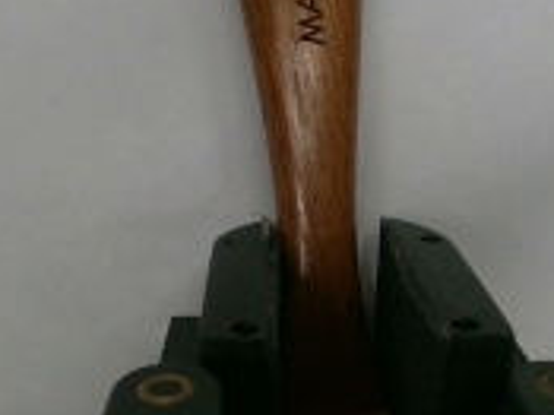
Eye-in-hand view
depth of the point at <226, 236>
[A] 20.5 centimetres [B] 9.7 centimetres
[B]
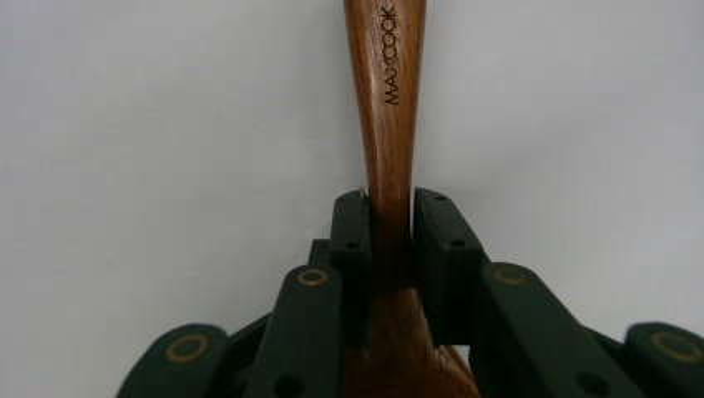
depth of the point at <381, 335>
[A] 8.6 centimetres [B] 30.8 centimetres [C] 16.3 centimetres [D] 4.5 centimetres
[A]
